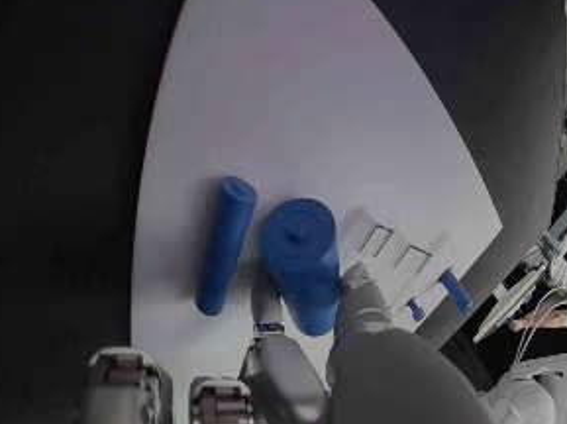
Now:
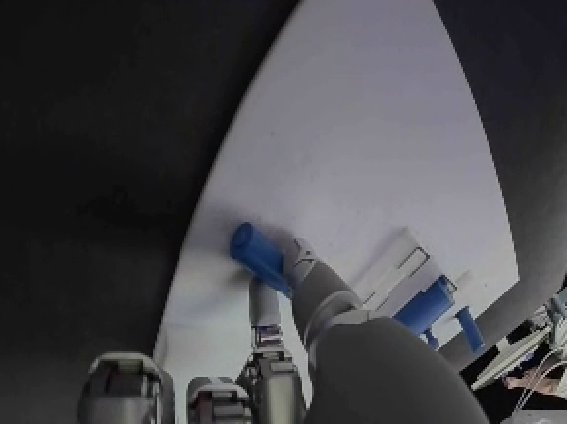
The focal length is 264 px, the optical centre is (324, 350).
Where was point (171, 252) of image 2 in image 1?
[126, 297]
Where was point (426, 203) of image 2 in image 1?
[380, 177]
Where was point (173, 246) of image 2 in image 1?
[126, 292]
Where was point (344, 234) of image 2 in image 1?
hidden
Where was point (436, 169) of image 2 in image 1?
[384, 140]
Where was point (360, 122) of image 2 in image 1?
[283, 117]
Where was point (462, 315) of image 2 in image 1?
[445, 277]
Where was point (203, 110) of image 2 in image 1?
[119, 161]
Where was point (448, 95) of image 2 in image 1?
[380, 59]
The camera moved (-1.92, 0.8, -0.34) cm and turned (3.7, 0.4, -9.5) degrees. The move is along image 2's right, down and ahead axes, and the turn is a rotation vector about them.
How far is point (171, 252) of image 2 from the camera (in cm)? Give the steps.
Same point in image 1: (126, 297)
Lens distortion: too large to triangulate
Depth ≈ 10.7 cm
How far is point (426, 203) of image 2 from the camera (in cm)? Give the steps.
Same point in image 1: (380, 177)
Lens distortion: too large to triangulate
Depth ≈ 14.3 cm
